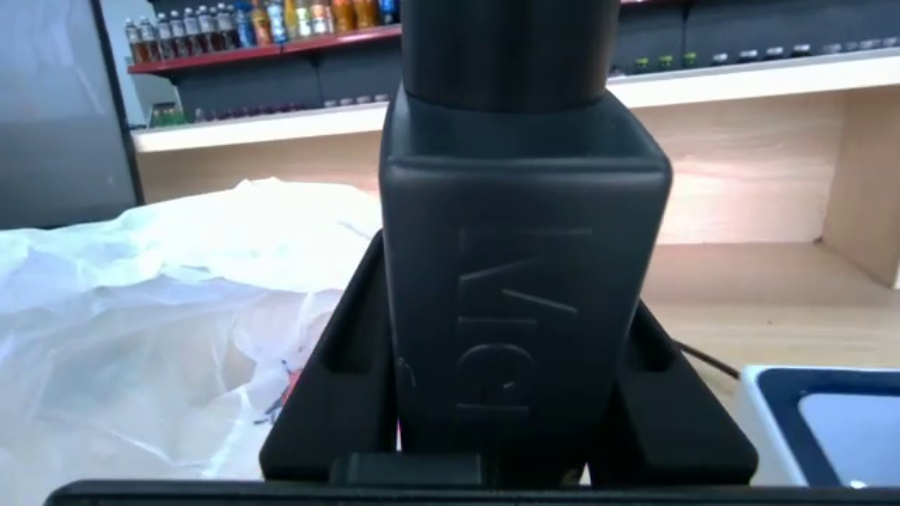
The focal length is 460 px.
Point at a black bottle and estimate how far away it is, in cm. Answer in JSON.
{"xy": [526, 173], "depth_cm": 5.4}
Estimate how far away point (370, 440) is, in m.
0.066
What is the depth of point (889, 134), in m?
0.337
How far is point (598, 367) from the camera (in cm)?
7.0
